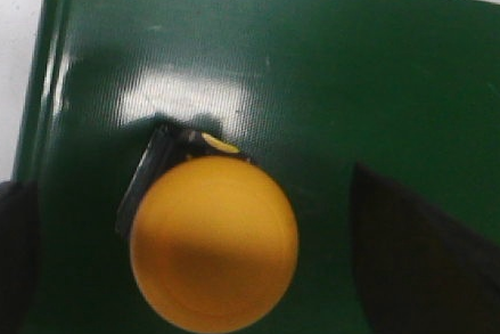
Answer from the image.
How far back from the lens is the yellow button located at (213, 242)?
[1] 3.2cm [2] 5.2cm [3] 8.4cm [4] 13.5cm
[4]
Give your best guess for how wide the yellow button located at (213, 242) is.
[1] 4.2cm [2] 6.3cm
[1]
